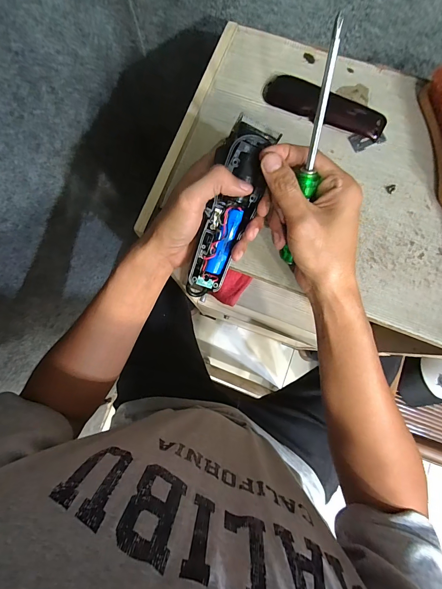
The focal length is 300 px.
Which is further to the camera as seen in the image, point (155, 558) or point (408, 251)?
point (408, 251)

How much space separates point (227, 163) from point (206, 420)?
0.331m

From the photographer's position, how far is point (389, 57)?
1.295 feet

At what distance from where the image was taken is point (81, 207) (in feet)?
1.901

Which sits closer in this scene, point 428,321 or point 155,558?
point 155,558

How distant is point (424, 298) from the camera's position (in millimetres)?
328

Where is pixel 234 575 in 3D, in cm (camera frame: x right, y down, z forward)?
(0.9, 18.6, 19.9)

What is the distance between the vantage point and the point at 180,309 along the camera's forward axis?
0.670 m

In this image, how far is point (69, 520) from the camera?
19.6cm

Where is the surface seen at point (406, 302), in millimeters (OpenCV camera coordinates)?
(201, 9, 328)

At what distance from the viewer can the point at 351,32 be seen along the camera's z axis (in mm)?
383

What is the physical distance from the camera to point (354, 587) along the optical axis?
244mm

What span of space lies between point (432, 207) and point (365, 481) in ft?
1.011

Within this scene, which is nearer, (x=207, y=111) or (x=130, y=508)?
(x=130, y=508)

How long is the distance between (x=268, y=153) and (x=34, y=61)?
35.8cm

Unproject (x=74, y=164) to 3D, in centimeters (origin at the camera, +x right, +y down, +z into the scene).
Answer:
(-25.3, -22.5, 52.2)

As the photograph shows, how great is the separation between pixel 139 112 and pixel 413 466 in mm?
786

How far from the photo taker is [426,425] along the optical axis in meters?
0.862

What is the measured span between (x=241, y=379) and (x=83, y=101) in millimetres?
895

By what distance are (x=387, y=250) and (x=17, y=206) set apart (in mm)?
495

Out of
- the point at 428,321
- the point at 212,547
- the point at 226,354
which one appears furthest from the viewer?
the point at 226,354

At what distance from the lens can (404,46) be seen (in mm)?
380

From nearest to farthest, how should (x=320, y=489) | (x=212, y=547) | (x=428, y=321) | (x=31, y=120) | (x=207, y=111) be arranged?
(x=212, y=547), (x=428, y=321), (x=207, y=111), (x=31, y=120), (x=320, y=489)
